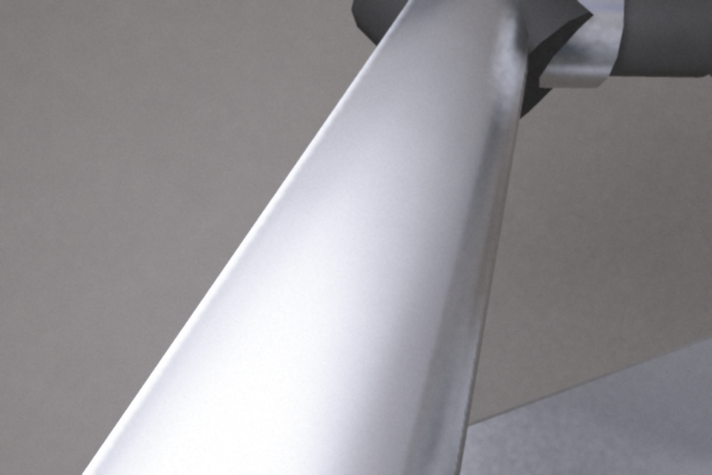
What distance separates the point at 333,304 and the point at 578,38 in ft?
0.94

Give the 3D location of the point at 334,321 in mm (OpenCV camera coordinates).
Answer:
(-4, 16, 144)

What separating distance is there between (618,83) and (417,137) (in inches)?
44.38

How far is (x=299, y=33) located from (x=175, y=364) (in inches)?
46.53

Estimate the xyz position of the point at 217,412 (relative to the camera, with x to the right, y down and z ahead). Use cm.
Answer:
(-2.2, 2.8, 12.4)

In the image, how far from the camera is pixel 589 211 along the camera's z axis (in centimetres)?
116.1

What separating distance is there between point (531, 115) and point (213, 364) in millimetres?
1145

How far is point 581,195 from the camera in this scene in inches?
46.06

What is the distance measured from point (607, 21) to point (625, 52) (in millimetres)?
24

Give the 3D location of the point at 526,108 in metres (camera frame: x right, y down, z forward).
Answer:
(0.097, -0.073, 0.431)

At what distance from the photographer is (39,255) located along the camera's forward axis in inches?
44.34

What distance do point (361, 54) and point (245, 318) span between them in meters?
1.15

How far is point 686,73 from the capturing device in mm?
413

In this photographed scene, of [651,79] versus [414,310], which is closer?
[414,310]

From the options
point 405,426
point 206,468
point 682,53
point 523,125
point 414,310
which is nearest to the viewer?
point 206,468

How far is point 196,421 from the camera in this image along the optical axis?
0.12 meters

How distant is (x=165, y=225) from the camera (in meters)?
1.15

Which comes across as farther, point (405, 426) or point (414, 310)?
point (414, 310)

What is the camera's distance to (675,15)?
389 mm

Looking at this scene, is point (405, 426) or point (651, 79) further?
point (651, 79)

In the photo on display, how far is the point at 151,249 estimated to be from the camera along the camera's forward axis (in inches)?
44.56

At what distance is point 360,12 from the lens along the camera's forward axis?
1.336ft

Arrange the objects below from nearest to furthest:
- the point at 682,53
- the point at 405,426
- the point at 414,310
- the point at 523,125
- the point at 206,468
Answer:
the point at 206,468 < the point at 405,426 < the point at 414,310 < the point at 682,53 < the point at 523,125
